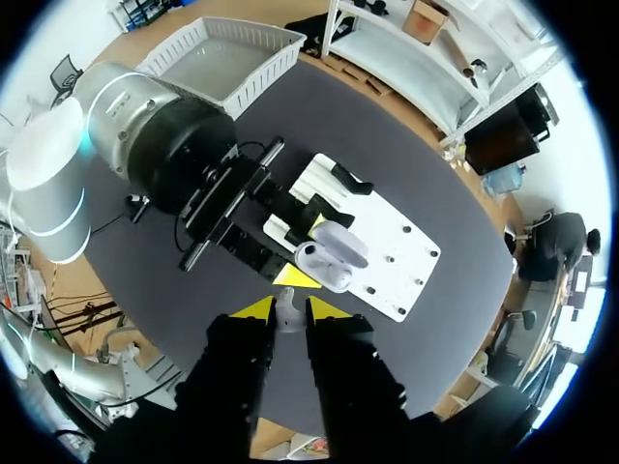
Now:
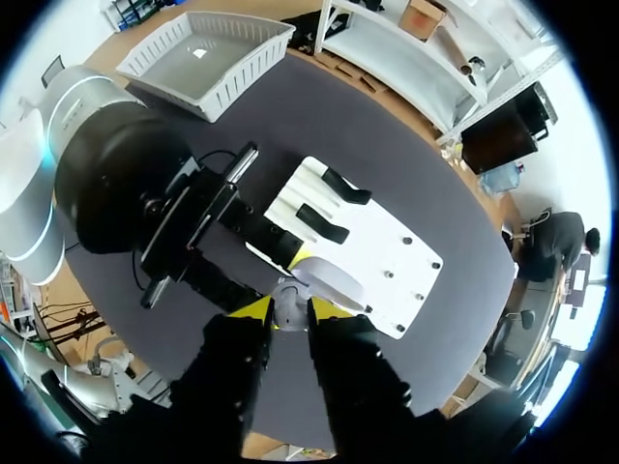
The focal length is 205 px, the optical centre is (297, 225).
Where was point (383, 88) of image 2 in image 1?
[388, 90]
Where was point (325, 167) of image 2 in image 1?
[333, 163]
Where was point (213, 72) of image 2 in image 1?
[232, 76]
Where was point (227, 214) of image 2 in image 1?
[261, 190]
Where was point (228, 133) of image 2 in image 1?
[248, 131]
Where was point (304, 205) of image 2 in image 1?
[315, 194]
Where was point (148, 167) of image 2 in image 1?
[213, 146]
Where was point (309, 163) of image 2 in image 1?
[319, 159]
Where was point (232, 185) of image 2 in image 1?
[265, 168]
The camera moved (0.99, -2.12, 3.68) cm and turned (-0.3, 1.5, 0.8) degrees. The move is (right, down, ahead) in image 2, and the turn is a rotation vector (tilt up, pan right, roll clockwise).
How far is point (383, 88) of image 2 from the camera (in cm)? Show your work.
Match in image 1: (388, 90)
Lens distortion: too large to triangulate
Estimated depth ≈ 112.2 cm
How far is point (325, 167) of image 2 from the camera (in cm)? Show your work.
Match in image 1: (333, 163)
Lens distortion: small
Corrected for the turn = (333, 163) rotated by (0.3, -1.5, -0.8) degrees = (327, 162)
Parallax in y = 162 − 167 = -5 px, too small to triangulate
Estimated depth ≈ 28.5 cm
